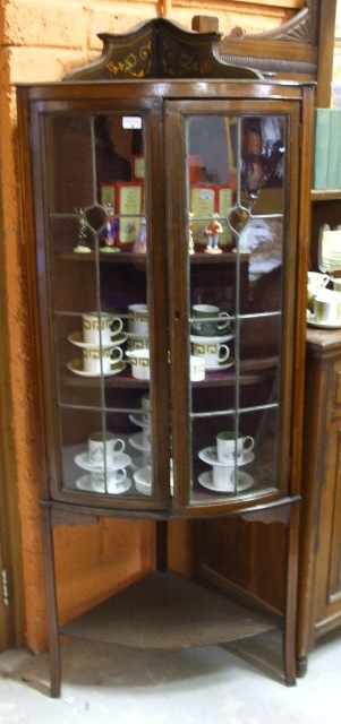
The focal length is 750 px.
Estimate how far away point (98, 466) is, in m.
1.798
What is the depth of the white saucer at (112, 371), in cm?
172.9
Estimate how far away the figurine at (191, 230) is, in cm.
159.2
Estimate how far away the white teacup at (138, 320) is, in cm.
165.6
